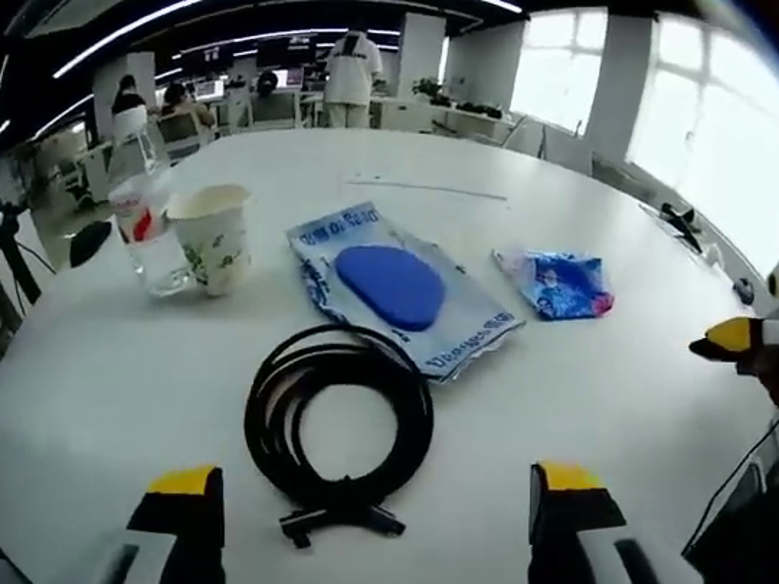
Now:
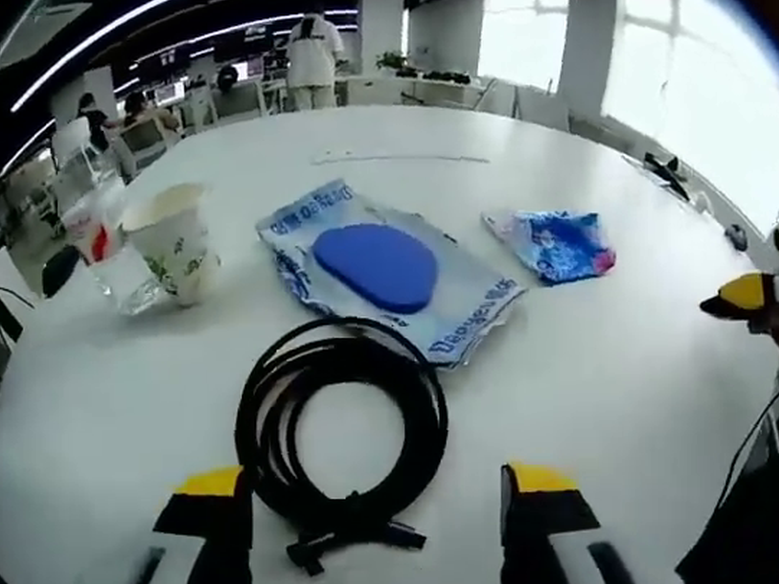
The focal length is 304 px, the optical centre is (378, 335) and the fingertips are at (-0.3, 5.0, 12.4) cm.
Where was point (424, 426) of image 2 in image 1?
[414, 430]
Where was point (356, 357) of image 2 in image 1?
[360, 363]
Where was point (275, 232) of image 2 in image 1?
[304, 242]
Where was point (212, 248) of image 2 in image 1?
[246, 247]
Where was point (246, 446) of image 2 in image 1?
[255, 427]
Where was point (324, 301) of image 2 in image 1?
[339, 309]
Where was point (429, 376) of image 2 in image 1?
[422, 387]
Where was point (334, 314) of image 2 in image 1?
[347, 322]
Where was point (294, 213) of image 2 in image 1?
[323, 228]
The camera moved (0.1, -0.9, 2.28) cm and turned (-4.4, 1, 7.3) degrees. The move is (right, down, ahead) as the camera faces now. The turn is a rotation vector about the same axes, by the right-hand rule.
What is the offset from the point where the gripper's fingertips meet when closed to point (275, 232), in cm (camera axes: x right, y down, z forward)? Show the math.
In image 1: (304, 242)
Lens distortion: small
Corrected for the turn = (304, 242) rotated by (4.4, -1, -7.3) degrees = (283, 226)
Parallax in x = 283 - 275 = 8 px, too small to triangulate
Depth by eye ≈ 24.1 cm
Right of the camera ≈ -8.8 cm
Down from the camera ≈ -8.9 cm
From the fingertips = (right, down, depth) - fingertips = (-8.8, -8.9, 24.1) - (-0.3, 5.0, 12.4) = (-8.5, -13.9, 11.7) cm
Between the fingers? no
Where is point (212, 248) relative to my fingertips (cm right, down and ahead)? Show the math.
In image 1: (246, 247)
Lens distortion: too large to triangulate
Depth by eye ≈ 19.7 cm
Right of the camera ≈ -12.4 cm
Down from the camera ≈ -6.6 cm
From the fingertips = (right, down, depth) - fingertips = (-12.4, -6.6, 19.7) - (-0.3, 5.0, 12.4) = (-12.1, -11.6, 7.3) cm
Between the fingers? no
